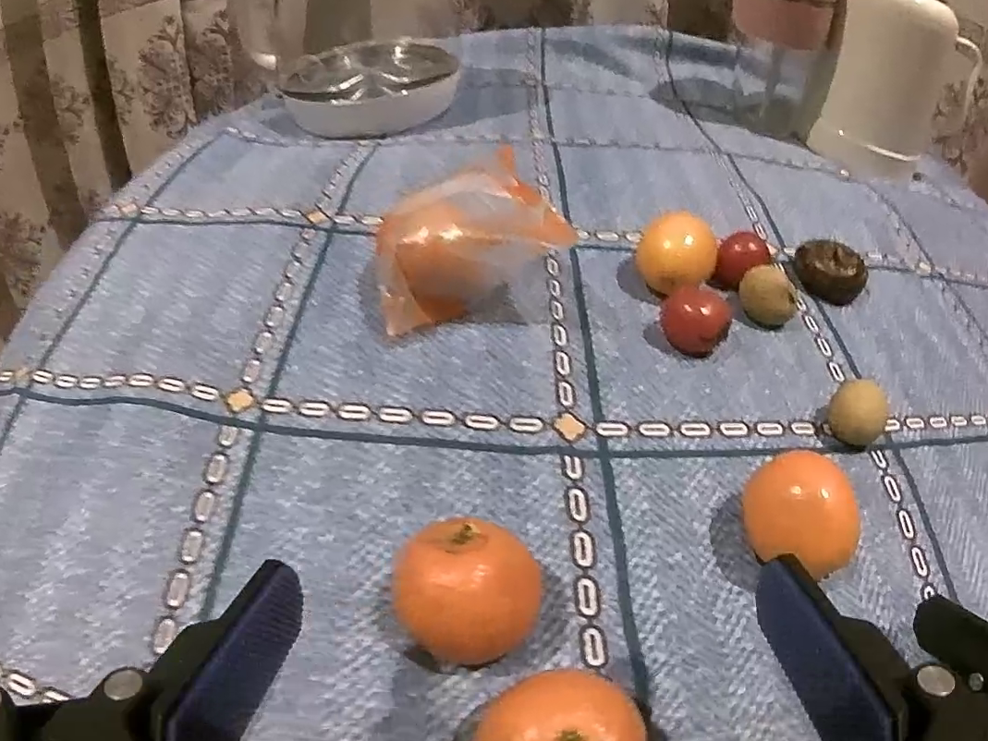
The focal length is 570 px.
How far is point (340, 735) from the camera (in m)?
0.125
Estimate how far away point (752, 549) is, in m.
0.164
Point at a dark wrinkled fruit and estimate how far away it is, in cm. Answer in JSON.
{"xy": [835, 272], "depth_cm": 26.2}
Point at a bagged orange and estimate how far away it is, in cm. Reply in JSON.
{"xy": [465, 234], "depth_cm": 21.6}
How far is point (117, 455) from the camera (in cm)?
17.3
